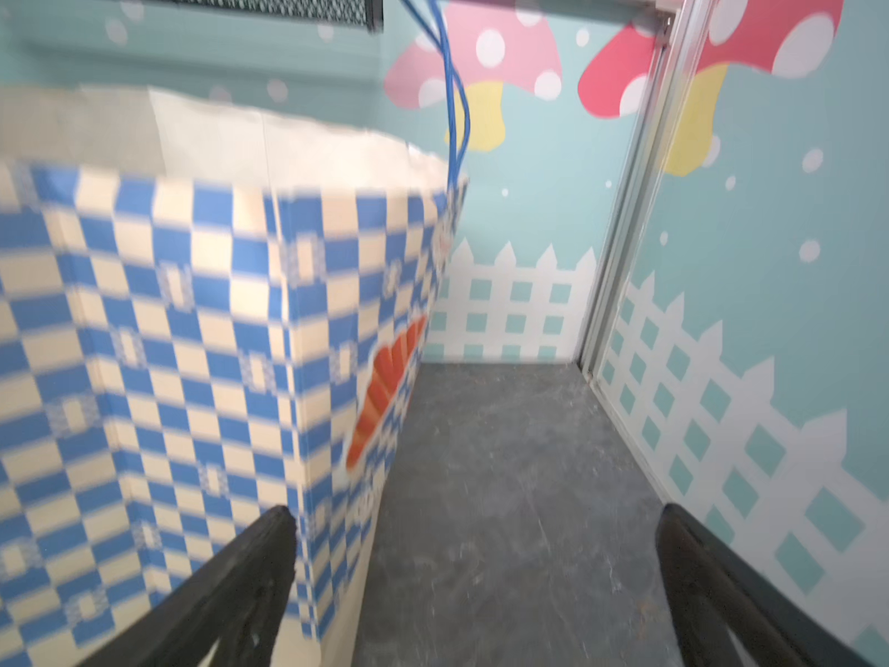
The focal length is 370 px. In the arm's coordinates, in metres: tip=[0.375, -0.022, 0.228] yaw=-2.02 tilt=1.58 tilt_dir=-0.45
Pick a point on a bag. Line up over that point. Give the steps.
Bag: pixel (201, 257)
Going straight down, the gripper lands: below the picture
Error right in the picture ≈ -0.083 m
Error up in the picture ≈ 0.042 m
Picture right, in the arm's axes = (cos(yaw), sin(yaw)) = (cos(-2.02), sin(-2.02)) = (-0.434, -0.901)
Picture up, in the arm's axes = (-sin(yaw), cos(yaw)) = (0.901, -0.434)
Move = error right × picture right + error up × picture up = -0.083 × (-0.434, -0.901) + 0.042 × (0.901, -0.434) = (0.074, 0.057) m
New position = tip + move = (0.375, -0.022) + (0.074, 0.057) = (0.449, 0.035) m
Distance to move = √(0.074² + 0.057²) = 0.093 m
Lined up before the move (within 0.02 m)? 0.093 ≥ 0.02, so no
